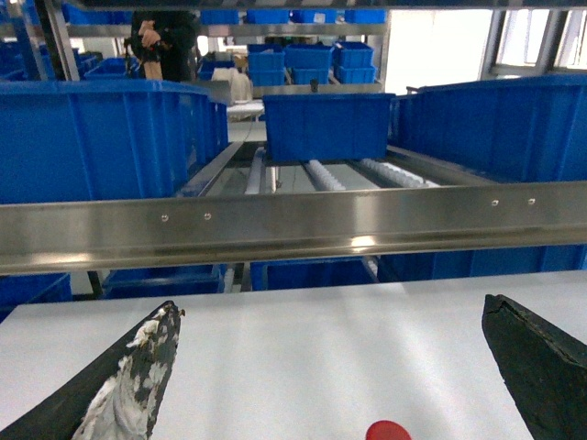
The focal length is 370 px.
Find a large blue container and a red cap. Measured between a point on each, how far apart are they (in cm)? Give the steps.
Large blue container: at (323, 127), depth: about 97.7 cm
Red cap: at (382, 426), depth: about 30.1 cm
Offset in the image plane: about 42.7 cm
Depth offset = 97.7 - 30.1 = 67.6 cm
Total distance = sqrt(offset in the image plane^2 + depth offset^2) = sqrt(42.7^2 + 67.6^2) = 80.0 cm
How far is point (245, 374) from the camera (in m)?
0.45
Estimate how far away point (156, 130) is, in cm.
47.8
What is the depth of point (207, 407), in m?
0.41
